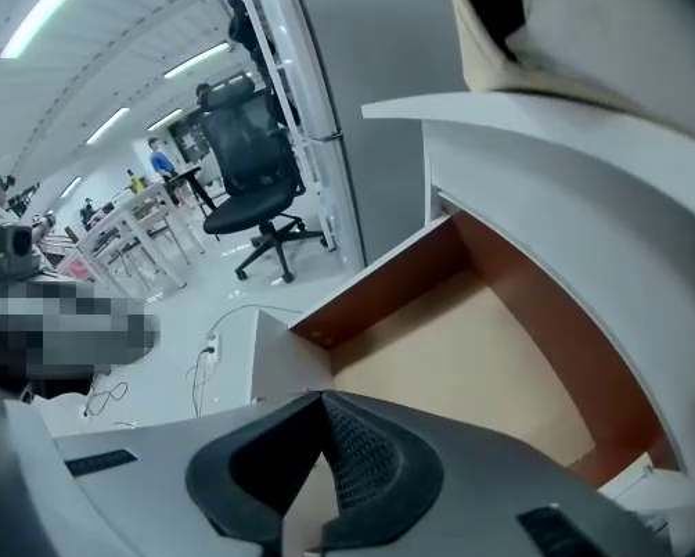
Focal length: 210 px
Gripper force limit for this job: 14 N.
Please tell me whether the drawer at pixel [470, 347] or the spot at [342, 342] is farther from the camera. The spot at [342, 342]
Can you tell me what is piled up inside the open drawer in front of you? Nothing is piled up in there, as the open drawer looks empty.
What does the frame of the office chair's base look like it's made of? The chair's base looks like it's made of dark plastic or metal.
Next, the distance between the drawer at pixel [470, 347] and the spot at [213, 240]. 227.3 centimetres
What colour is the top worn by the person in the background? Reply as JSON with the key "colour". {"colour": "blue"}
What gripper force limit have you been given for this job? The gripper force limit for this job is 14 N.
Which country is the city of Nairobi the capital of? Nairobi is the capital of Kenya.
